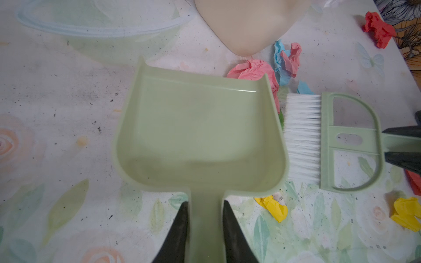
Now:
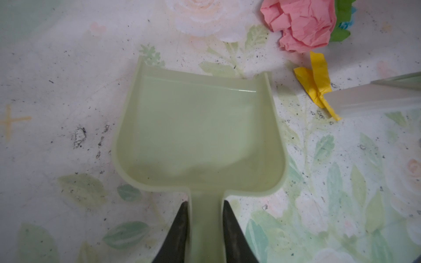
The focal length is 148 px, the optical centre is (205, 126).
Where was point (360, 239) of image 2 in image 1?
[332, 252]
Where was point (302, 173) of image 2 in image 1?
[298, 194]
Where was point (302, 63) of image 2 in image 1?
hidden
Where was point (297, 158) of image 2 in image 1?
[296, 182]
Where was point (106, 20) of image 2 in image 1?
[189, 62]
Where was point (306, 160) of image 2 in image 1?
[302, 185]
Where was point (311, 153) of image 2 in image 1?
[305, 182]
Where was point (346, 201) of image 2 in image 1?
[326, 222]
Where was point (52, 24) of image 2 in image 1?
[158, 58]
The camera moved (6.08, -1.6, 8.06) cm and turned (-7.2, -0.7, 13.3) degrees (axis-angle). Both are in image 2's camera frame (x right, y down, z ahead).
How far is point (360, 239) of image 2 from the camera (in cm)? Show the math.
In image 1: (332, 252)
Lens distortion: small, but non-square pixels can throw off triangulation
Depth by eye ≈ 16.8 cm
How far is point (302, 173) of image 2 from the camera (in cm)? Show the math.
In image 1: (298, 194)
Lens distortion: small, but non-square pixels can throw off triangulation
Depth by eye ≈ 17.2 cm
